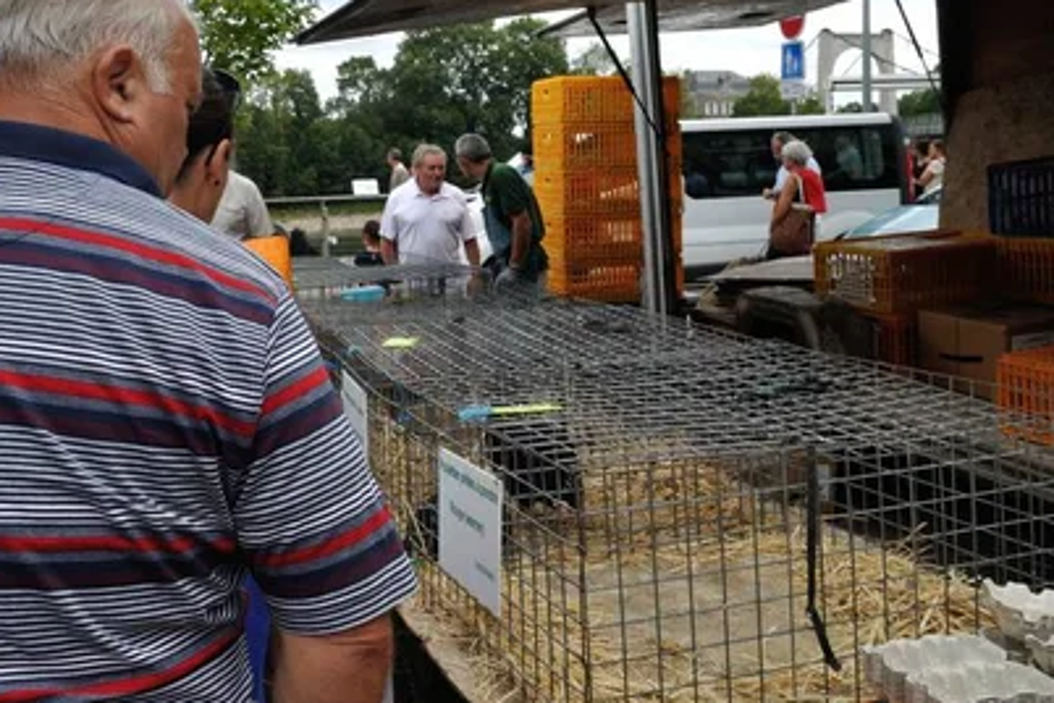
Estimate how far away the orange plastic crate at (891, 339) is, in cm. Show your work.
Edge pixels: (894, 313), (894, 365)
True size ≈ 21.6 cm
Size in pixels = 365 − 313 = 52 px
Focal length ≈ 1240 px
Depth = focal length × true size / size in pixels = 1240 × 21.6 / 52 = 515.1 cm
